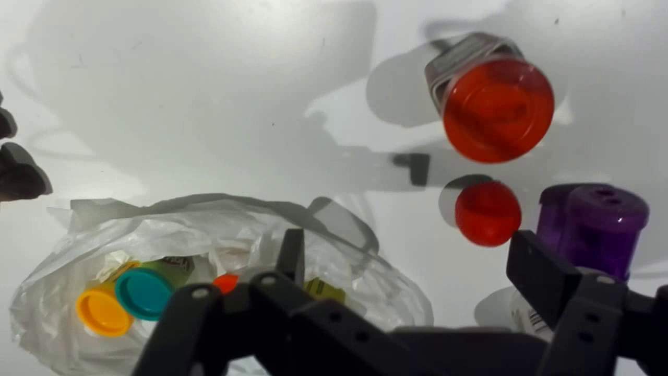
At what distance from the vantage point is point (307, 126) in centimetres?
28.8

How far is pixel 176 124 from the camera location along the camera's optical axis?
1.005ft

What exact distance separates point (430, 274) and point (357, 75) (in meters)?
0.175

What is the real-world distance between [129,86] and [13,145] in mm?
139

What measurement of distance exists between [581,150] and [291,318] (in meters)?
0.252

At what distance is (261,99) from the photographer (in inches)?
11.24

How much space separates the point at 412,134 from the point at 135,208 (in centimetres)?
25.5

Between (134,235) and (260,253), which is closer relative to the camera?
(260,253)

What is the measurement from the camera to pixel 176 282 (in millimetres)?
324

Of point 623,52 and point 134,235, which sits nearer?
point 623,52

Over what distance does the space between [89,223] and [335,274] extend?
0.247m

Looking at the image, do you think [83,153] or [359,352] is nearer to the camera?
[359,352]

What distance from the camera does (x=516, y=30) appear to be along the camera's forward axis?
238mm

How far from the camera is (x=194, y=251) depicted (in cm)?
32.3

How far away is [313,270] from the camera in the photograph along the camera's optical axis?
298 millimetres

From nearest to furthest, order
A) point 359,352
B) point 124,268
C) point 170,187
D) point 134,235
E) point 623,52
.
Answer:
point 359,352 → point 623,52 → point 134,235 → point 170,187 → point 124,268

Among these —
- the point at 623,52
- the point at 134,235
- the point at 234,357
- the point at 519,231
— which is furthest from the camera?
the point at 134,235

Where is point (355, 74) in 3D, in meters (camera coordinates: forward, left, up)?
(0.266, -0.014, 0.080)

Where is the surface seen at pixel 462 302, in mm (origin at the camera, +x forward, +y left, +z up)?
(331, -109, -97)

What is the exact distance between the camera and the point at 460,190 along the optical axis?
0.288 meters

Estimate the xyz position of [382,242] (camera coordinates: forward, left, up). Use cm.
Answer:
(31.9, -3.9, -4.4)

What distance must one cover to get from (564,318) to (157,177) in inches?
12.63

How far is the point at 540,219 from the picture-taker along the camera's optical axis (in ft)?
0.943
